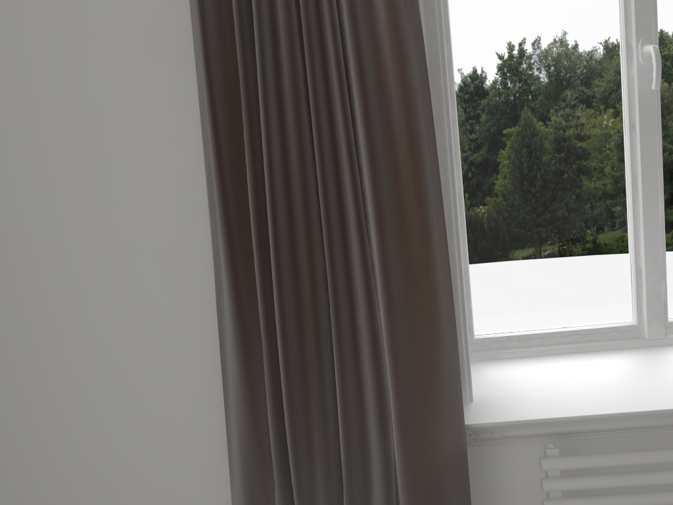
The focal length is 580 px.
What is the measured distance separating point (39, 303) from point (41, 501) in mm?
501

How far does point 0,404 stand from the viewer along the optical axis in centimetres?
142

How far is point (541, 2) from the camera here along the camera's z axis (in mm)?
1558

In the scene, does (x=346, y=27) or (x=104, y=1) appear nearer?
(x=346, y=27)

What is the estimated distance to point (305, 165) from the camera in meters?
1.17

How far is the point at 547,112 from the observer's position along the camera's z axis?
159cm

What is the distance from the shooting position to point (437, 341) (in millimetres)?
1192

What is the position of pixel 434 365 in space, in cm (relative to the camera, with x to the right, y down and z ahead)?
(20, 23, 120)

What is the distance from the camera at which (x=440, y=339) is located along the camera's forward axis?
119cm

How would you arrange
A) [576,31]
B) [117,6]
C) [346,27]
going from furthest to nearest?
[576,31] → [117,6] → [346,27]

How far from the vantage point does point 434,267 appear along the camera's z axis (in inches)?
46.3

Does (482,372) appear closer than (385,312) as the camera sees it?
No

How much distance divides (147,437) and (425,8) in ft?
3.87

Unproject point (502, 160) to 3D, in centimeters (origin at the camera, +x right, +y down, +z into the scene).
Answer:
(46, -26, 162)

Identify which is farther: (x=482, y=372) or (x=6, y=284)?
(x=482, y=372)

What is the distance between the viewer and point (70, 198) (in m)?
1.34

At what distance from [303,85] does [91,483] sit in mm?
1079

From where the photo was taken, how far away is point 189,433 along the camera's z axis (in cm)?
140

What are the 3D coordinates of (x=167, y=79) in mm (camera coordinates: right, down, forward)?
(-374, -383, 1289)

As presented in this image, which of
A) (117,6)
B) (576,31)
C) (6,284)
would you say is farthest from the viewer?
(576,31)

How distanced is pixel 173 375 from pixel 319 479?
0.42 metres

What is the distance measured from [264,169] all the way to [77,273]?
1.79 ft

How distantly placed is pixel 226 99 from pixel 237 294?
40 centimetres
